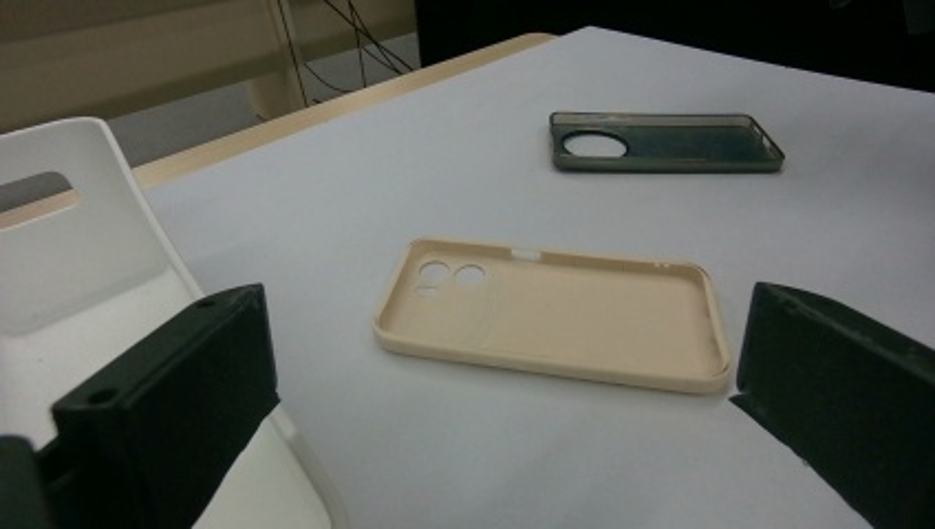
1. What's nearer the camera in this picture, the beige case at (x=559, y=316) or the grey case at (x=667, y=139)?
That's the beige case.
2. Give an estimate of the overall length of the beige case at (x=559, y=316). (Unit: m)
Roughly 0.174 metres.
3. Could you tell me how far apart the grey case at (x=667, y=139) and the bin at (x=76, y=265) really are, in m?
I get 0.411 metres.
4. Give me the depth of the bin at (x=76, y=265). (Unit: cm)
26.3 centimetres or so.
